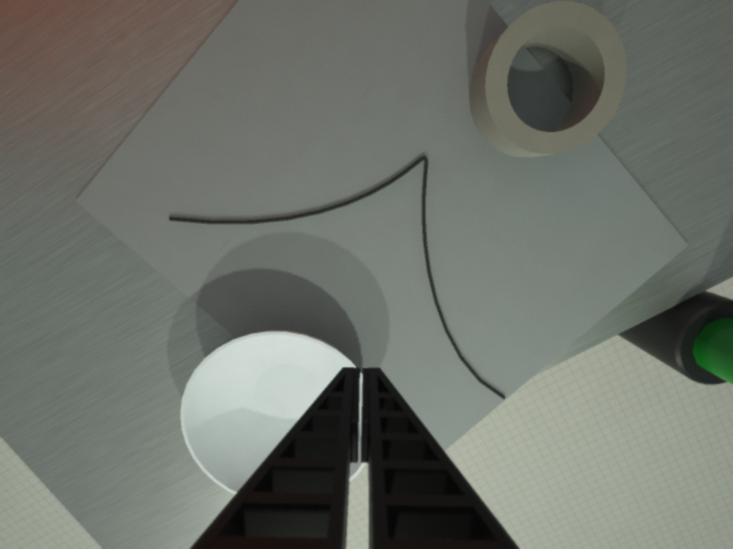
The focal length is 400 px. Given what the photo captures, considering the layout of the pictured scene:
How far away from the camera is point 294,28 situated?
0.343 meters

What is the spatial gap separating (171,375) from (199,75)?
297mm

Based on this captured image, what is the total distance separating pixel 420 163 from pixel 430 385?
22.9cm

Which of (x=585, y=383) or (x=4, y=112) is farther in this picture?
(x=585, y=383)

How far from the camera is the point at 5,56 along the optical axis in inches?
13.70

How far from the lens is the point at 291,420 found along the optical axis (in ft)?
1.401

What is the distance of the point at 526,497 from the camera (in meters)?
1.366

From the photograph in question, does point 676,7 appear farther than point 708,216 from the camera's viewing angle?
No

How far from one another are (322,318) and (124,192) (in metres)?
0.221

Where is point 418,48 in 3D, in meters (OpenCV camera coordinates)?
(0.046, -0.198, 0.347)

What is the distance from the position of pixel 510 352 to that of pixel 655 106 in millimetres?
266

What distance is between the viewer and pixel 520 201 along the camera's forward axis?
379 millimetres

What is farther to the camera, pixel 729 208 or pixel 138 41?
pixel 729 208

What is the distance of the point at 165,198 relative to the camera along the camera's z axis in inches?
14.77

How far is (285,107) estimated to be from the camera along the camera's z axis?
357mm

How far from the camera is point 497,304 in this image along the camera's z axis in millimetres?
403

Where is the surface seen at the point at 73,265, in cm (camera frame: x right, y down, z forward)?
(-28.9, -0.9, 39.2)
